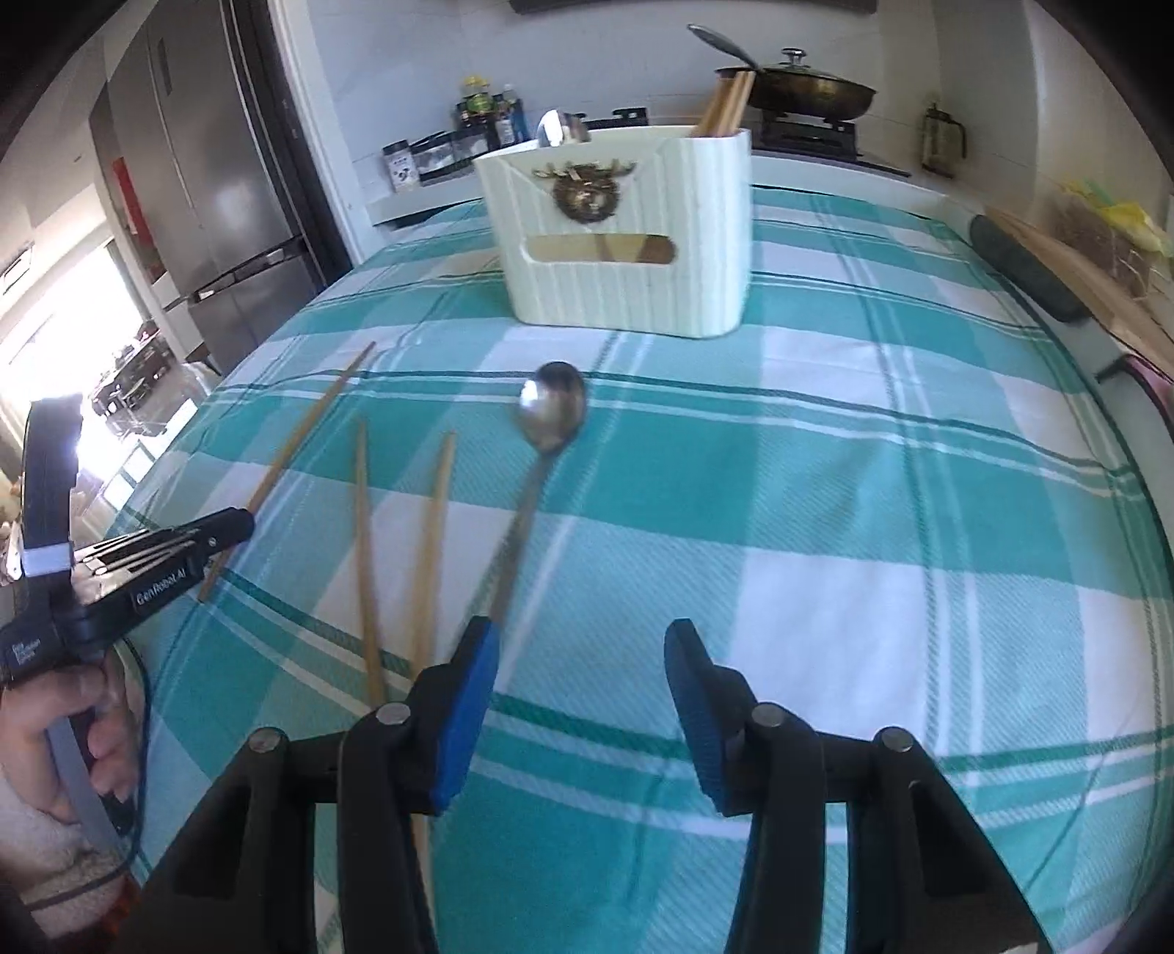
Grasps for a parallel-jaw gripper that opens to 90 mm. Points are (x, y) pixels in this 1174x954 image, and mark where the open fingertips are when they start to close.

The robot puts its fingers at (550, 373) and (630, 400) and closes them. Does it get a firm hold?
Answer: No

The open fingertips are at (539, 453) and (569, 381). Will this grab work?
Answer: No

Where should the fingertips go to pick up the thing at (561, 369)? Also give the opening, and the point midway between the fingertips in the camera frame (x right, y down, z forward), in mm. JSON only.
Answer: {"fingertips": [[501, 428], [608, 401]], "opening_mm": 54, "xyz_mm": [-12, -46, 217]}

